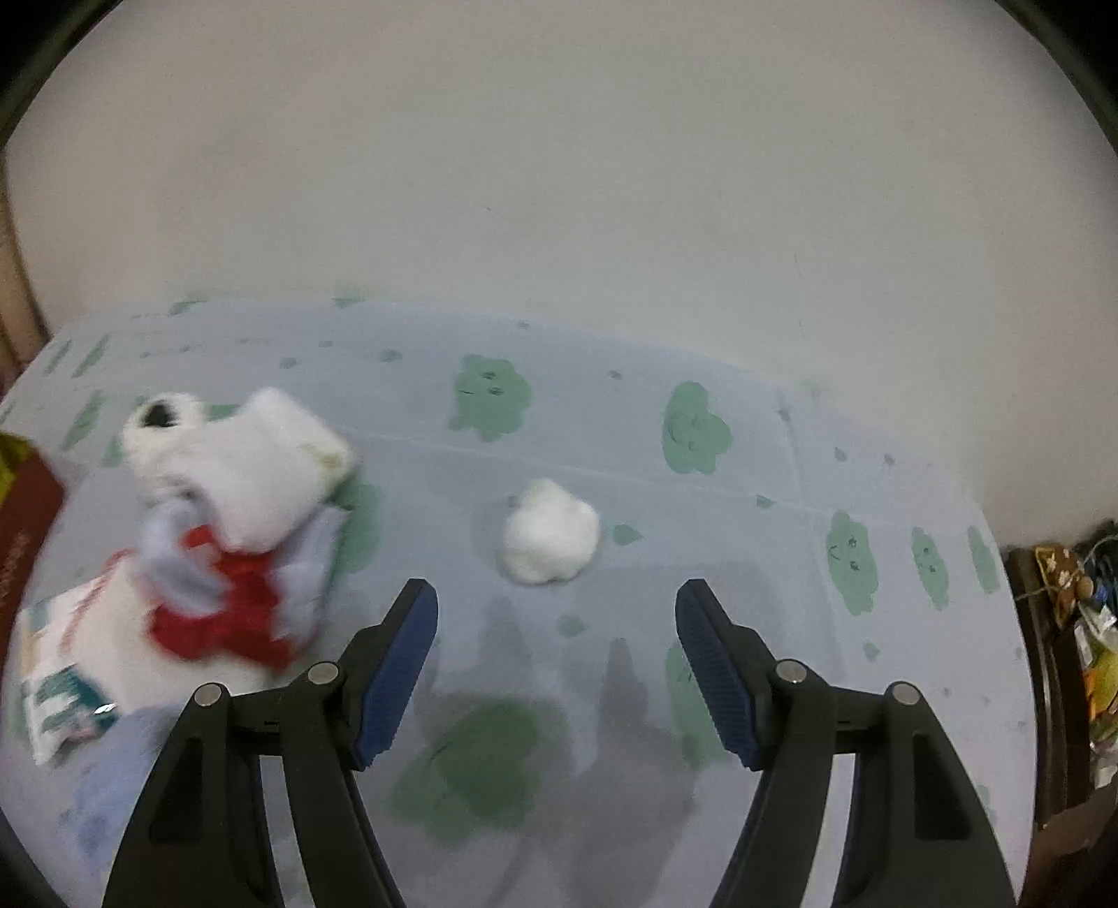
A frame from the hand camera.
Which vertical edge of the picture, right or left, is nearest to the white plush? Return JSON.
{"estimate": "left"}
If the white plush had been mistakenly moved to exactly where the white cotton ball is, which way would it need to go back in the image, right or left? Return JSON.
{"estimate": "left"}
